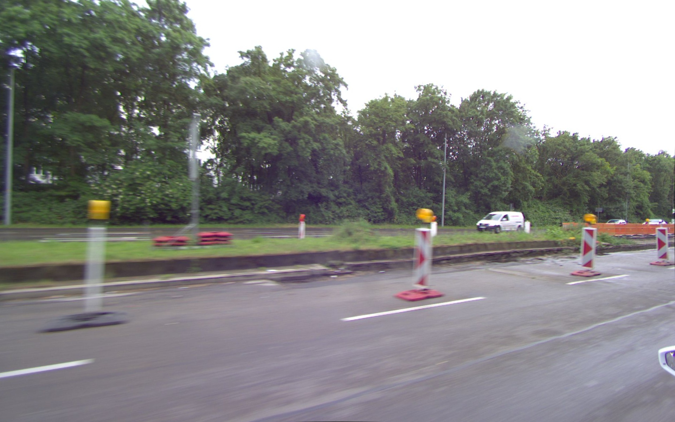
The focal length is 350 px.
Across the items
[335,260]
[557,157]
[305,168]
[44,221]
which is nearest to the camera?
[335,260]

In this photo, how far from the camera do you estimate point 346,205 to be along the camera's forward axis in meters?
33.2

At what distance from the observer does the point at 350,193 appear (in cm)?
3393

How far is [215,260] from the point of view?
817 cm

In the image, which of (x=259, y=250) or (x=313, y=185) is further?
(x=313, y=185)

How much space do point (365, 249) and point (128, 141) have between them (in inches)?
934

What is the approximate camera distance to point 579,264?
37.5 feet

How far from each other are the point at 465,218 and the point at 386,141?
1300 centimetres

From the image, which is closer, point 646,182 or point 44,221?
point 44,221

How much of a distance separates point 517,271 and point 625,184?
234ft

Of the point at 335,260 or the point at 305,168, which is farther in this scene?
the point at 305,168

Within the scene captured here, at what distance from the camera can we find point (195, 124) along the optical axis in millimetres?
8916

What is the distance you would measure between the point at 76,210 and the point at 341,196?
2060cm

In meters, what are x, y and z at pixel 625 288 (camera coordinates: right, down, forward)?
(6.06, 1.54, 7.35)

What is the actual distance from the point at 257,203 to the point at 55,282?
22.3 m

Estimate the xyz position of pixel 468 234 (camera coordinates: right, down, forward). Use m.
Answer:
(5.71, 0.89, 15.40)

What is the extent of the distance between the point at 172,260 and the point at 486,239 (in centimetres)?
1121

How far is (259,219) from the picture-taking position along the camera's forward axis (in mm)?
28761

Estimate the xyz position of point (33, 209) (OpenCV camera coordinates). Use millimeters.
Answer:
(-20323, -241, 22941)

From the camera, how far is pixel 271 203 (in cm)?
3317

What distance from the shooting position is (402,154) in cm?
4055

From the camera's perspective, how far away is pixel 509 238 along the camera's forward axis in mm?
14327

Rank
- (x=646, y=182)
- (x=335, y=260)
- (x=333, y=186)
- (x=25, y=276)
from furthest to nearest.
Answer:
1. (x=646, y=182)
2. (x=333, y=186)
3. (x=335, y=260)
4. (x=25, y=276)
